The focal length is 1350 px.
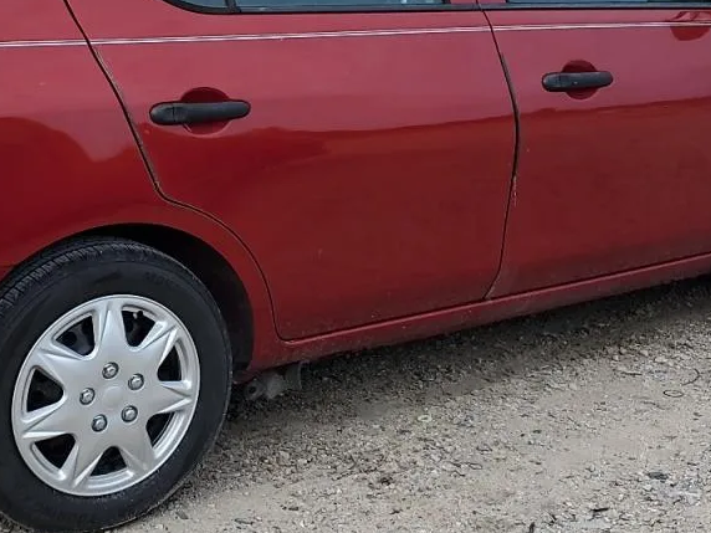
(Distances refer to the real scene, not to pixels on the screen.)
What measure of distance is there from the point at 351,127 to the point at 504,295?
0.81 m

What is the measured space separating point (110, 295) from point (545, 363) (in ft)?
5.81

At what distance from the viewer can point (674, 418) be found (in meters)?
3.93

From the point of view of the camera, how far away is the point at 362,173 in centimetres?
336

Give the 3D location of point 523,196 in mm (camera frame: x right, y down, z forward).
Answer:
(454, -191, 3712)

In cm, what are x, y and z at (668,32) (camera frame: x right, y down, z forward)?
(92, -69, 401)

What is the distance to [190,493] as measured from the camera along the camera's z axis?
342 centimetres

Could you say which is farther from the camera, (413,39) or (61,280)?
(413,39)

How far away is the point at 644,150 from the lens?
12.9ft

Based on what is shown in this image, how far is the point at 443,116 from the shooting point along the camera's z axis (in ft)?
11.4

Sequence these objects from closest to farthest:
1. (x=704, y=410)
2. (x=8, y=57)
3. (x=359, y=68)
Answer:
(x=8, y=57) < (x=359, y=68) < (x=704, y=410)

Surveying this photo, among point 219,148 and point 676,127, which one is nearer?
point 219,148

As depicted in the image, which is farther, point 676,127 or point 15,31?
point 676,127

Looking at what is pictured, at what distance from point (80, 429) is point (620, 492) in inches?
53.0

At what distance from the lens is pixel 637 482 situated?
11.5 feet

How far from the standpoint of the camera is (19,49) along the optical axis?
2.84 metres

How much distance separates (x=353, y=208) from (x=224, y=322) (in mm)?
431

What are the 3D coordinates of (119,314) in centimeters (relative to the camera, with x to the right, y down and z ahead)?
(-53, 11, 304)

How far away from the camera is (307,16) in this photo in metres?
3.31

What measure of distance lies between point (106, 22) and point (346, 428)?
141cm

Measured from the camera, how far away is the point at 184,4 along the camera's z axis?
3116 mm

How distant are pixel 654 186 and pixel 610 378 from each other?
0.61m

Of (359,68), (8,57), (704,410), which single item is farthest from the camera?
(704,410)
